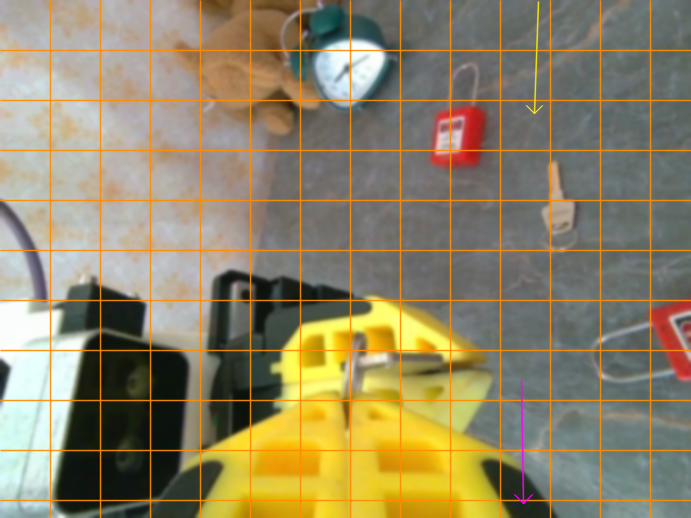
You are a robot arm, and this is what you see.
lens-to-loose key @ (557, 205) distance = 30 cm
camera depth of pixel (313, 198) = 55 cm
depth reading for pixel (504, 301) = 32 cm
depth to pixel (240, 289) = 17 cm
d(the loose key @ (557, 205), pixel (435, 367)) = 22 cm
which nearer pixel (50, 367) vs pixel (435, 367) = Pixel (50, 367)
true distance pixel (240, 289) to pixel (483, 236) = 23 cm
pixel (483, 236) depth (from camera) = 34 cm
